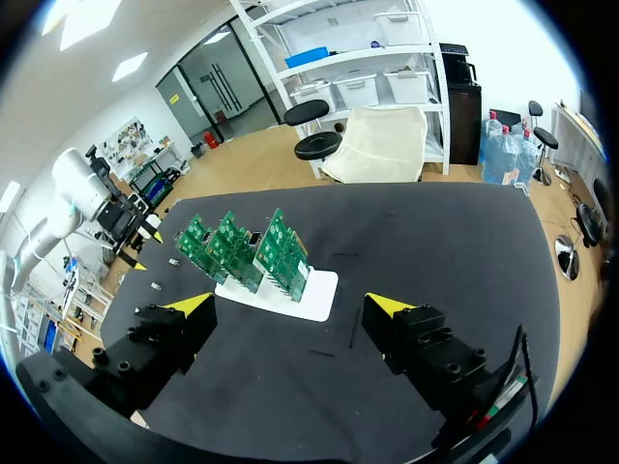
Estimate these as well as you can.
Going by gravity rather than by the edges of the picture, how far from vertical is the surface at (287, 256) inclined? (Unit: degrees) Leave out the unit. 2
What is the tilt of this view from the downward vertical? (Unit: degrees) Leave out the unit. 45
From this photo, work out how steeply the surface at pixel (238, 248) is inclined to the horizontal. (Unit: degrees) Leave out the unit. 87
